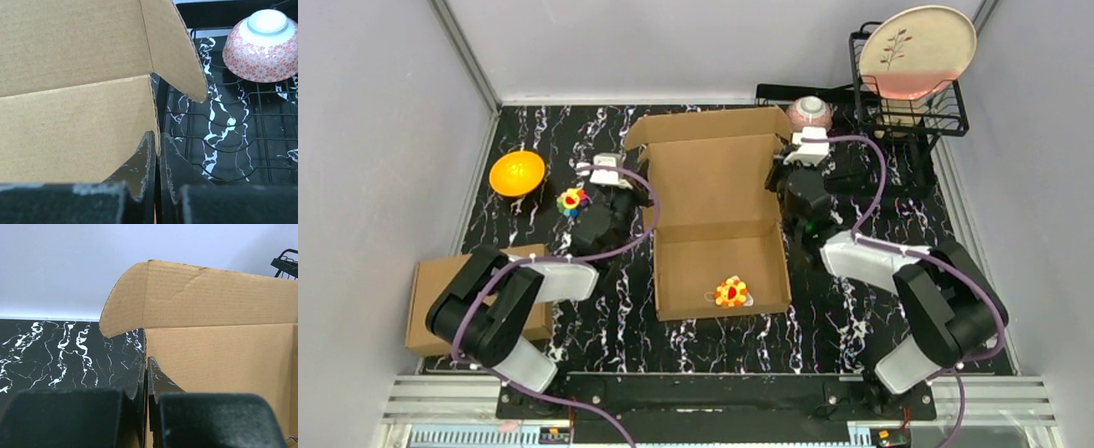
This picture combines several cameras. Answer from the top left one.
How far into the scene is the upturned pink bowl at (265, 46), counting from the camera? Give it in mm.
334 millimeters
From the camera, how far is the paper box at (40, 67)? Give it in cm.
14.8 centimeters
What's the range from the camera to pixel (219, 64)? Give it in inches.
16.8 inches
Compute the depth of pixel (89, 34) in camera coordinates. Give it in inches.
5.4 inches
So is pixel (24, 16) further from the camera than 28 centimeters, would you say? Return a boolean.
False
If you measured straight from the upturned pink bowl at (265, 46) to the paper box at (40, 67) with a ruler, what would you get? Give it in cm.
28.5 centimeters
